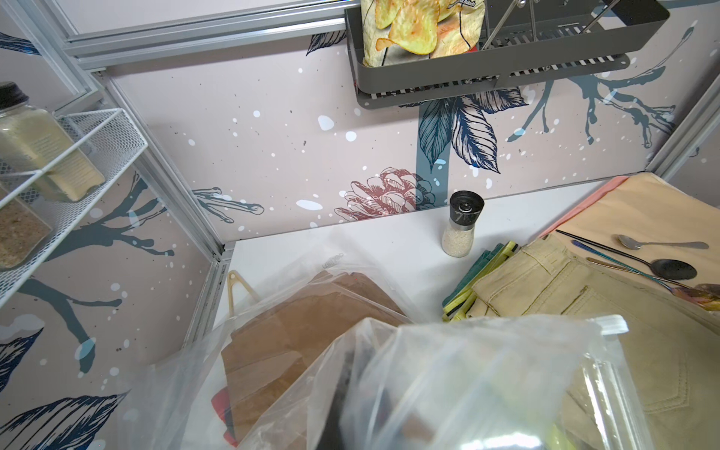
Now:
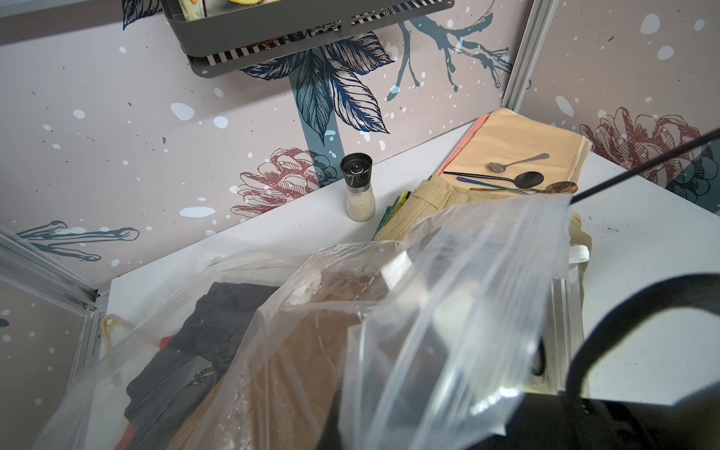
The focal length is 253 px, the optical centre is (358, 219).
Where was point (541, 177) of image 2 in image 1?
[693, 271]
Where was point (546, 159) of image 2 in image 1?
[703, 251]
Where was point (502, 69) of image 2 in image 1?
[659, 129]
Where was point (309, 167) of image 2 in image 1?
[412, 189]
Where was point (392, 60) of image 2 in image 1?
[525, 103]
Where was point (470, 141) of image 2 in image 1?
[596, 203]
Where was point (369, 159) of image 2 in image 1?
[481, 200]
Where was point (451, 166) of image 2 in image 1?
[566, 225]
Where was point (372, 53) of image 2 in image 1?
[506, 94]
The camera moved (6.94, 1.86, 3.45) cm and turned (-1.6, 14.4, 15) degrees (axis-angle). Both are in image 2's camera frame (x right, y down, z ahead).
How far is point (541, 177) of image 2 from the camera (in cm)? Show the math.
Match in image 1: (693, 271)
Lens distortion: small
Without the rotation = (693, 271) rotated by (1.6, -14.4, -15) degrees = (560, 192)
Disparity in x = 560 - 541 = 19 px
Pixels from centre = 560 - 358 = 202 px
Depth = (focal length * move right - pixels from centre * move ahead) / disparity = (253 * 6.94 - 202 * 3.45) / 19 = (1755.82 - 696.9) / 19 = 1058.92 / 19 = 55.7 cm
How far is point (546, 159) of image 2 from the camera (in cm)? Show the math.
Match in image 1: (703, 251)
Lens distortion: small
Without the rotation = (703, 251) rotated by (1.6, -14.4, -15) degrees = (563, 175)
Disparity in x = 563 - 546 = 17 px
Pixels from centre = 563 - 358 = 205 px
Depth = (focal length * move right - pixels from centre * move ahead) / disparity = (253 * 6.94 - 205 * 3.45) / 17 = (1755.82 - 707.25) / 17 = 1048.57 / 17 = 61.7 cm
